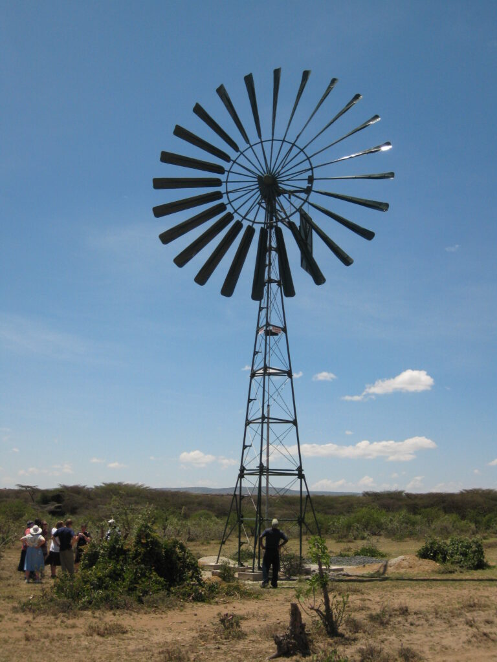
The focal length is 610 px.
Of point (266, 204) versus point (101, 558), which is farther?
point (266, 204)

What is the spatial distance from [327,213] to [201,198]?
3.46 metres

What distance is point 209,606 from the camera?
37.5 feet

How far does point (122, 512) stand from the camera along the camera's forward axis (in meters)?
14.8

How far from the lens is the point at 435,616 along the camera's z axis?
31.7ft

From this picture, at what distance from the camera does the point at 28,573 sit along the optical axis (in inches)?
579

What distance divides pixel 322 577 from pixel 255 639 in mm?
1288

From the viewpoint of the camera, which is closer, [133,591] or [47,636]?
[47,636]

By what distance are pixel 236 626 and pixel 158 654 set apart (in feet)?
5.12

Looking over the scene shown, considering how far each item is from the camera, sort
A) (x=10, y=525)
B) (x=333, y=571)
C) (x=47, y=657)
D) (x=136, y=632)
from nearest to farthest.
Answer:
(x=47, y=657), (x=136, y=632), (x=333, y=571), (x=10, y=525)

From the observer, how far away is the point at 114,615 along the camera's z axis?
10.3 meters

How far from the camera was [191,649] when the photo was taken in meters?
8.21

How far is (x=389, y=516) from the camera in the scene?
37094 millimetres

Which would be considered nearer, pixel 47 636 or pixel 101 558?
pixel 47 636

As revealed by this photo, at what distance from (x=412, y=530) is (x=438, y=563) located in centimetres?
1492

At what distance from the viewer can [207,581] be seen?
43.7 feet

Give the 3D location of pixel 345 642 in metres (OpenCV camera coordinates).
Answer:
(1.33, 4.29, 8.33)

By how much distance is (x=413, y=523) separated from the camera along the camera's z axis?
34719 millimetres

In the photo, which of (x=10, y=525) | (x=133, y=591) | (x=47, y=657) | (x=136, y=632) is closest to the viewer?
(x=47, y=657)

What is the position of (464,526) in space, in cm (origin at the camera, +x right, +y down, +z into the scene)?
(1173, 1061, 3281)

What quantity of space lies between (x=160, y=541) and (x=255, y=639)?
476 centimetres

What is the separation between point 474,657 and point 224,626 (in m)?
3.54

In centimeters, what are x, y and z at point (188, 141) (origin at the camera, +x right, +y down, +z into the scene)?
(-160, -509, 1622)
